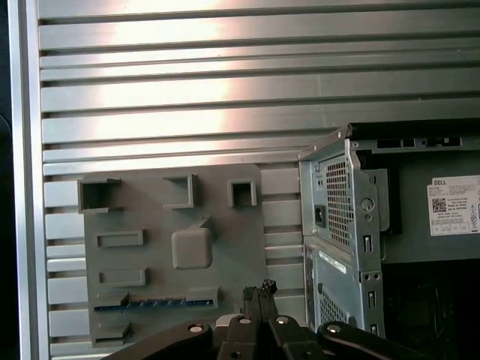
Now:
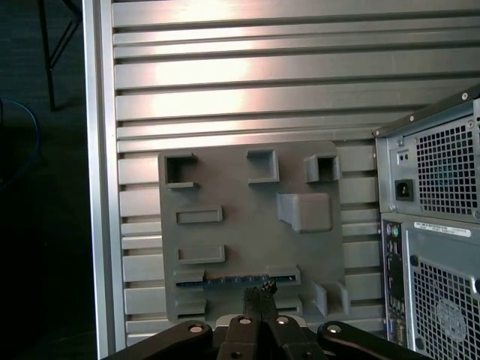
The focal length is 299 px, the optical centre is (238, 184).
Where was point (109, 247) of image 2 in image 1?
[34, 268]
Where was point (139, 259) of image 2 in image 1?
[64, 281]
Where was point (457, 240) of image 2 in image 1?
[340, 274]
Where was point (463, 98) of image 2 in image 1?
[339, 136]
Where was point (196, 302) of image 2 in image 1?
[117, 325]
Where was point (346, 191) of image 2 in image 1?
[272, 214]
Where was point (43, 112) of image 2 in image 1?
hidden
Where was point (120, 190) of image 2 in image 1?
[46, 213]
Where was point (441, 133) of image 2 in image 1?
[338, 165]
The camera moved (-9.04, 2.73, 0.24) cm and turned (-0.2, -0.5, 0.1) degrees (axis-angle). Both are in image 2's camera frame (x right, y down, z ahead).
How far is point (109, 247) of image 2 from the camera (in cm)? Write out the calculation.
Match in image 1: (34, 268)
Lens distortion: small
With the camera's turn undone = (34, 268) rotated by (0.2, 0.5, -0.1) degrees = (38, 267)
Disparity in x = 38 - 109 = -71 px
Pixels from centre = 38 - 238 = -200 px
Depth = (focal length × move right - pixels from centre × move ahead) / disparity = (299 × (-9.04) - (-200) × 0.24) / (-71) = (-2702.96 - (-48)) / (-71) = -2654.96 / (-71) = 37.4 cm
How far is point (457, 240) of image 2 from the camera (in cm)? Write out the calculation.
Match in image 1: (340, 274)
Lens distortion: small
With the camera's turn undone = (340, 274) rotated by (0.2, 0.5, -0.1) degrees = (343, 273)
Disparity in x = 343 - 457 = -114 px
Pixels from centre = 343 - 238 = 105 px
Depth = (focal length × move right - pixels from centre × move ahead) / disparity = (299 × (-9.04) - 105 × 0.24) / (-114) = (-2702.96 - 25.2) / (-114) = -2728.16 / (-114) = 23.9 cm
